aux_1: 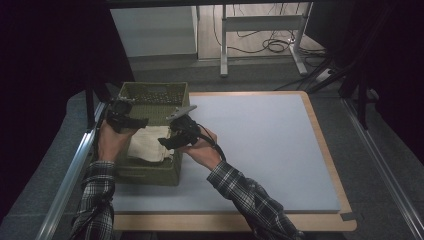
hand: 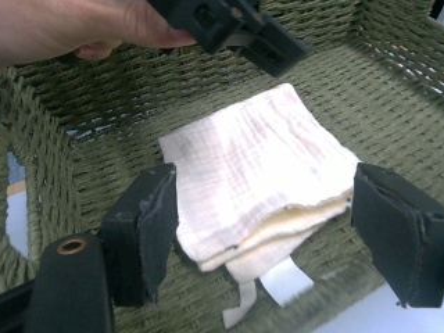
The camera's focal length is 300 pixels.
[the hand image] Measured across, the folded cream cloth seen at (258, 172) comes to 0.145 m.
